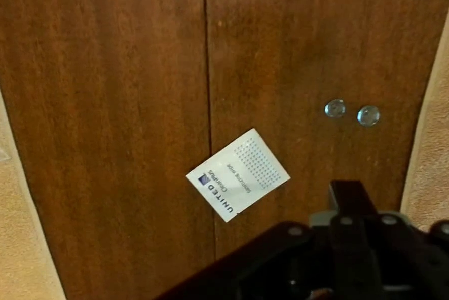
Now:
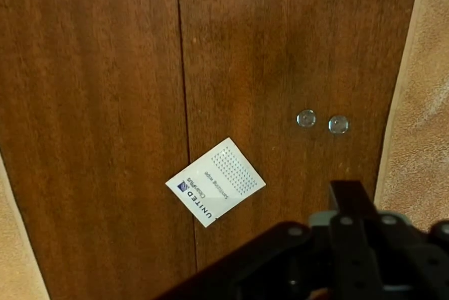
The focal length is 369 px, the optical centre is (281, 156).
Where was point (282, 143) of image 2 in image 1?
[309, 135]
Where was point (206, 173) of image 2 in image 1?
[228, 165]
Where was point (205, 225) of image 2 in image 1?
[225, 220]
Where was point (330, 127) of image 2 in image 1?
[360, 118]
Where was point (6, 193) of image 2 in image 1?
[20, 184]
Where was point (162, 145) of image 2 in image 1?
[183, 136]
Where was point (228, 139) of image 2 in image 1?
[252, 130]
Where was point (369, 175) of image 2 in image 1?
[398, 169]
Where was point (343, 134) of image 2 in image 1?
[373, 125]
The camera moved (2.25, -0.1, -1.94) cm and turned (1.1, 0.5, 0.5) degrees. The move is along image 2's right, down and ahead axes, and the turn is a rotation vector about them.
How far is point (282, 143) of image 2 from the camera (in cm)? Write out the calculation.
Same point in image 1: (309, 135)
Lens distortion: small
Corrected for the turn = (309, 135) rotated by (-1.1, -0.5, -0.5) degrees = (306, 142)
Parallax in x = 306 - 282 = 24 px
Pixels from centre = 306 - 281 = 25 px
Depth = (focal length × move right - pixels from centre × move ahead) / parallax = (369 × 2.25 - 25 × (-1.94)) / 24 = (830.25 - (-48.5)) / 24 = 878.75 / 24 = 36.6 cm
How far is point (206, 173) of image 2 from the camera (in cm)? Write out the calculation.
Same point in image 1: (228, 165)
Lens distortion: small
Corrected for the turn = (228, 165) rotated by (-1.1, -0.5, -0.5) degrees = (225, 173)
Parallax in x = 225 - 206 = 19 px
Pixels from centre = 225 - 281 = -56 px
Depth = (focal length × move right - pixels from centre × move ahead) / parallax = (369 × 2.25 - (-56) × (-1.94)) / 19 = (830.25 - 108.64) / 19 = 721.61 / 19 = 38.0 cm
